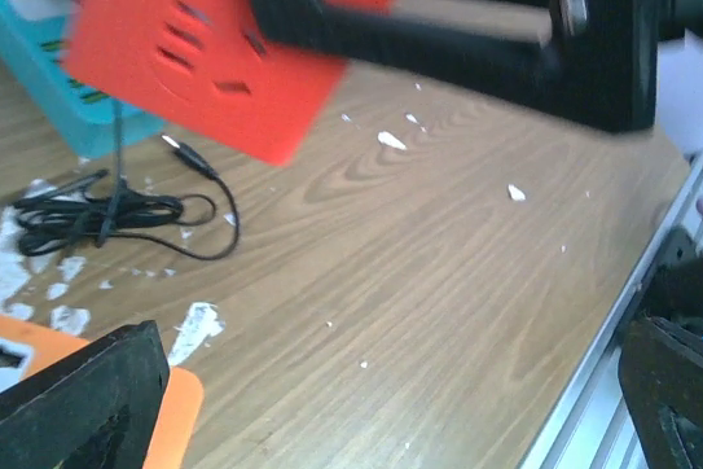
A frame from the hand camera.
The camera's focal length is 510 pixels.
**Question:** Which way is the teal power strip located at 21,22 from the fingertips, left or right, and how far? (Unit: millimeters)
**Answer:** Left by 170 millimeters.

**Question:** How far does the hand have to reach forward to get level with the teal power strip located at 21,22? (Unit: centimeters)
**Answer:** 16.6 centimeters.

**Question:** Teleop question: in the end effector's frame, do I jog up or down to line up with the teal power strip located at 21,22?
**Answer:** Up.

